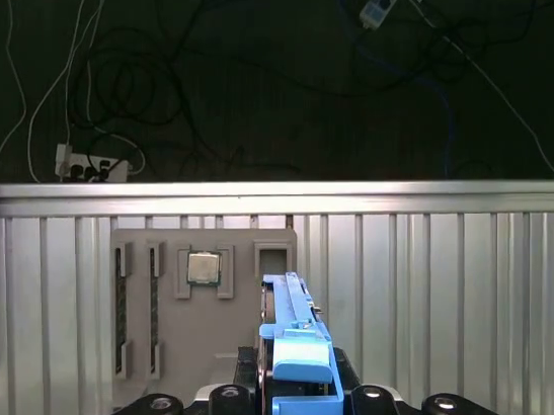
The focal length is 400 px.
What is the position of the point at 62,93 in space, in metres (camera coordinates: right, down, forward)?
(-0.692, -0.367, 1.273)

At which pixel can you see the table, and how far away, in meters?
(432, 287), 0.467 meters

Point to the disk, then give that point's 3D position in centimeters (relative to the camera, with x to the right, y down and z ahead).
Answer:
(286, 308), at (0.4, 4.5, 17.8)

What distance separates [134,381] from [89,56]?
1167 mm

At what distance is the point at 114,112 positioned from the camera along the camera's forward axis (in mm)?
1276

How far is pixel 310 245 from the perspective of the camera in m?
0.461

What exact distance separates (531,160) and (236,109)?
99.2cm

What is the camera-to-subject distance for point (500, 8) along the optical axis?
1.317m

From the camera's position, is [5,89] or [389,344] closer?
[389,344]

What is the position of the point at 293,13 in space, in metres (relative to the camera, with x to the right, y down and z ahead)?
(0.052, -0.624, 1.288)

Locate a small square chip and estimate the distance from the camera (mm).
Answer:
[202,267], 435 mm

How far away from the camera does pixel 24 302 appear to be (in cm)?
44.6

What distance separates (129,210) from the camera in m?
0.451

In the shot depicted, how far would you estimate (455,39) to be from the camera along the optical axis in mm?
1314

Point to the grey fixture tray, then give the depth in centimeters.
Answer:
(150, 318), 42.4 centimeters

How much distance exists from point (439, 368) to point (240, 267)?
0.262 metres

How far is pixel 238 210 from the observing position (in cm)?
45.7

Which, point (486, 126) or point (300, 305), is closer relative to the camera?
point (300, 305)

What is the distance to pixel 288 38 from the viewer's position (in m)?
1.290

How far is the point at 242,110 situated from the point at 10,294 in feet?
3.138

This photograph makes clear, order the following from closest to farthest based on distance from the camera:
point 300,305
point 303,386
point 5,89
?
point 303,386, point 300,305, point 5,89
